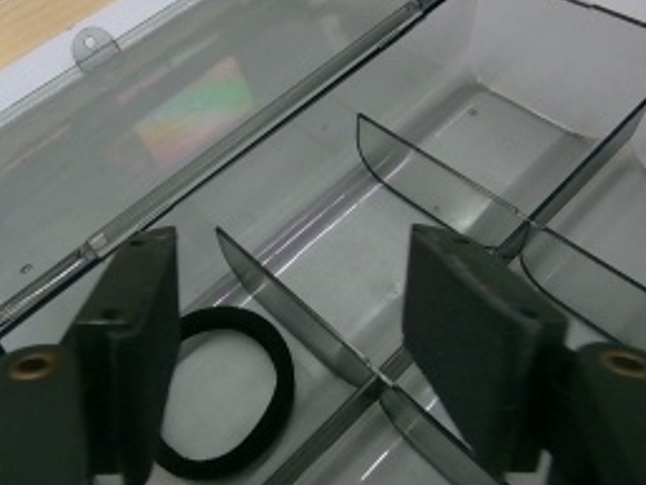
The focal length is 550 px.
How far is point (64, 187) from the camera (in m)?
0.207
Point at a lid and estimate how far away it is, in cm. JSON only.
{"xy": [84, 162], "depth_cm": 21.3}
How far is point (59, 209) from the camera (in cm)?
20.0
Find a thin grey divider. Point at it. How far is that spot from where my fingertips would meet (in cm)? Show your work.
Where the fingertips would meet: pixel (294, 268), depth ≈ 11.4 cm
Thin grey divider: pixel (270, 290), depth ≈ 14.8 cm
Forward = object depth − fingertip depth = 14.8 − 11.4 = 3.4 cm
Right of the fingertips ≈ -0.4 cm
Down from the fingertips ≈ 0.8 cm
Straight-line distance = √(forward² + right² + down²) = √(3.4² + (-0.4)² + 0.8²) = 3.5 cm
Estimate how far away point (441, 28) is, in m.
0.178
